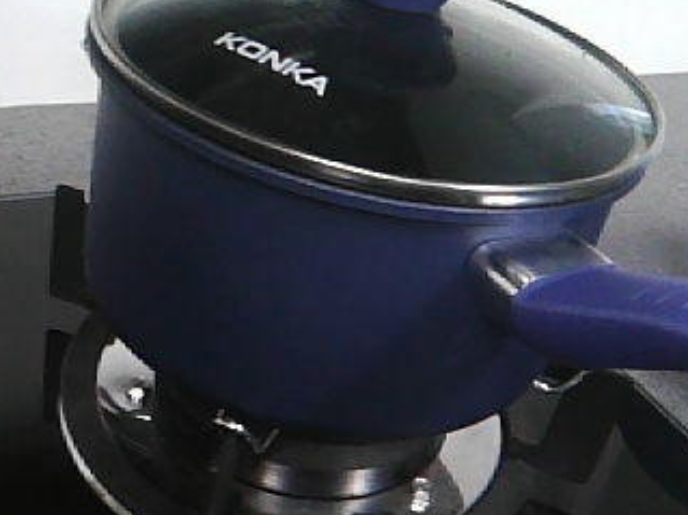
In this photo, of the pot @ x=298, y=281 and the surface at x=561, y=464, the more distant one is the surface at x=561, y=464.
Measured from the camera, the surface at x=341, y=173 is 247 millimeters away.
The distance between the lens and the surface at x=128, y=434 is 361 millimeters.
